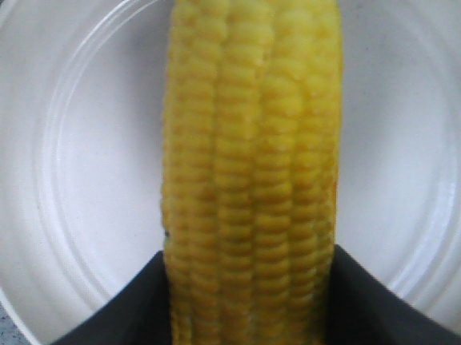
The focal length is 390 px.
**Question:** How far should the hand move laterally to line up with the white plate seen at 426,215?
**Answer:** 0.069 meters right

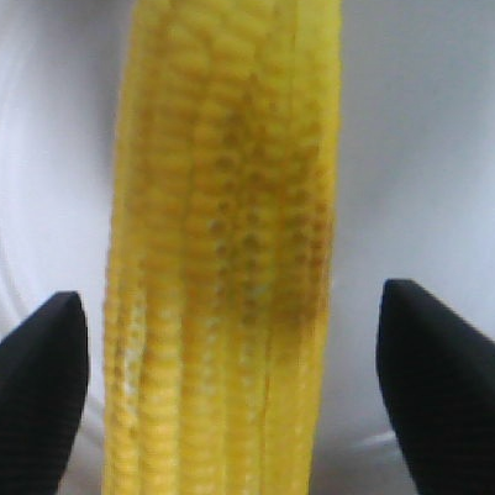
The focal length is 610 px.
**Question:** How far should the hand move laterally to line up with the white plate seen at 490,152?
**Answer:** 0.065 meters right

